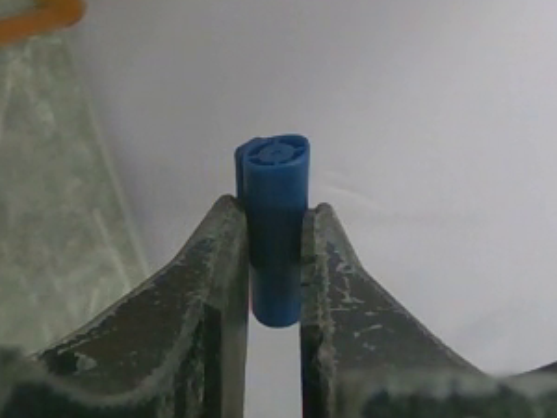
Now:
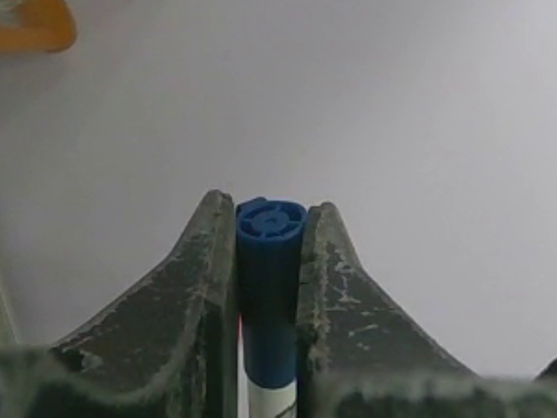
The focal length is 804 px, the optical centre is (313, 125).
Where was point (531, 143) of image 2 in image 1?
out of view
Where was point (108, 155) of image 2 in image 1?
[207, 29]
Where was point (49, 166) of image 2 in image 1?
[149, 38]
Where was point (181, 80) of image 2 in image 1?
out of view
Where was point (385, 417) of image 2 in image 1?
on the gripper
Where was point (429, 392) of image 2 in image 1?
on the gripper
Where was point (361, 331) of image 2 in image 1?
on the gripper
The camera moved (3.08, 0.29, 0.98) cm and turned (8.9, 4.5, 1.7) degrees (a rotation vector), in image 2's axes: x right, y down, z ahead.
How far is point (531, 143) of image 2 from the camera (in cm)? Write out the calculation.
In image 1: out of view, so can't triangulate
Depth by eye ≈ 69.8 cm
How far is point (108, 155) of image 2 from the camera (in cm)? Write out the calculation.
In image 1: (207, 29)
Lens distortion: small
With the camera's turn undone = (207, 29) rotated by (-8.9, -4.5, -1.7) degrees = (142, 158)
Shift in x = 142 - 108 = 34 px
Pixels from centre = 142 - 313 = -171 px
Depth = (focal length * move right - pixels from centre * move ahead) / shift = (804 * 3.08 - (-171) * 0.98) / 34 = (2476.32 - (-167.58)) / 34 = 2643.9 / 34 = 77.8 cm
